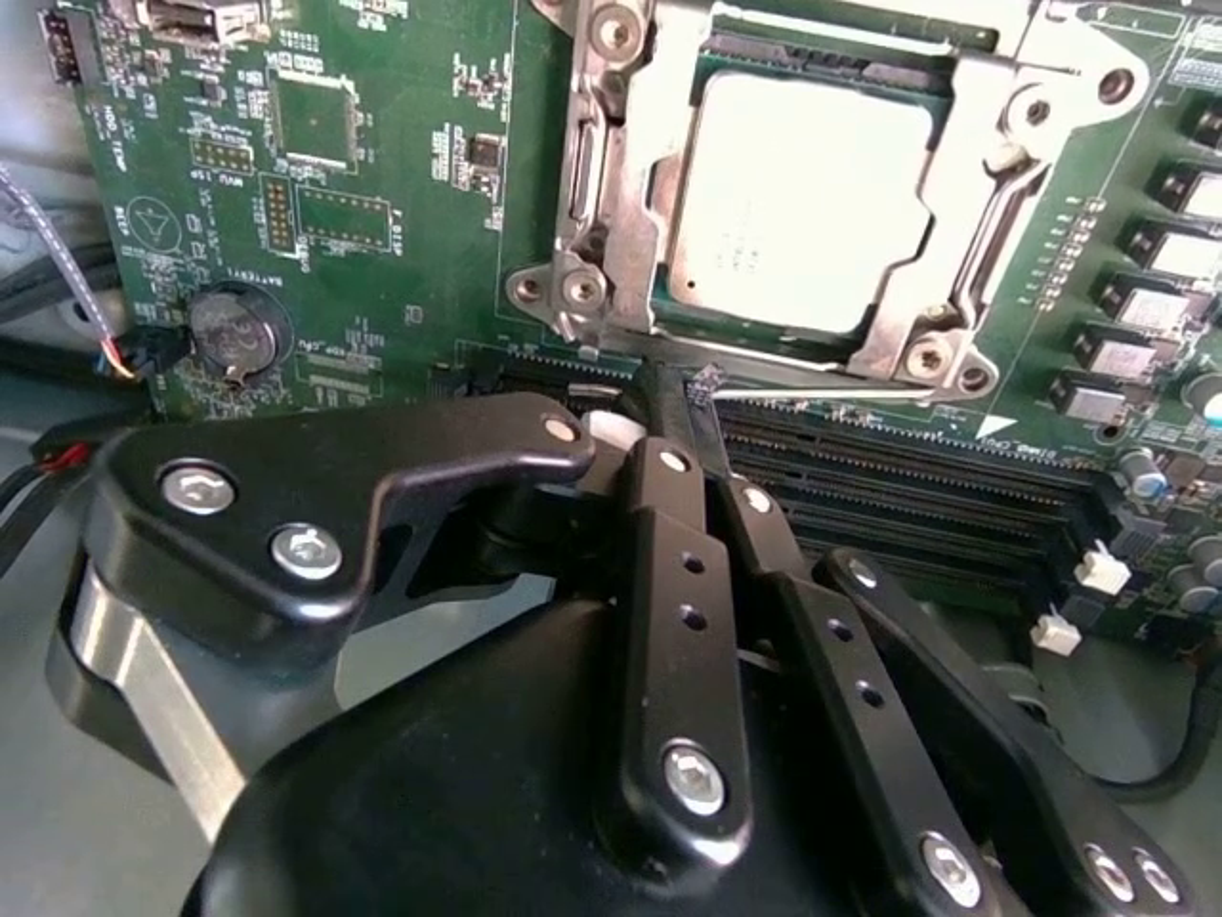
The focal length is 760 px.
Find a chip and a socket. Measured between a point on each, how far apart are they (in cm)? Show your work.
Chip: at (804, 193), depth ~ 13.3 cm
Socket: at (820, 42), depth ~ 12.4 cm
Gap in the image plane ~ 2.2 cm
Depth gap = 13.3 - 12.4 = 0.9 cm
Total distance = sqrt(gap in the image plane**2 + depth gap**2) = sqrt(2.2**2 + 0.9**2) = 2.4 cm
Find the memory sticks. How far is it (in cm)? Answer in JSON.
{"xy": [898, 478], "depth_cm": 17.2}
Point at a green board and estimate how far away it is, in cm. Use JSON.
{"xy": [344, 251], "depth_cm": 16.1}
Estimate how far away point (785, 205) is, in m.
0.134
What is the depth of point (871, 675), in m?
0.086
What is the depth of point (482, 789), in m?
0.061
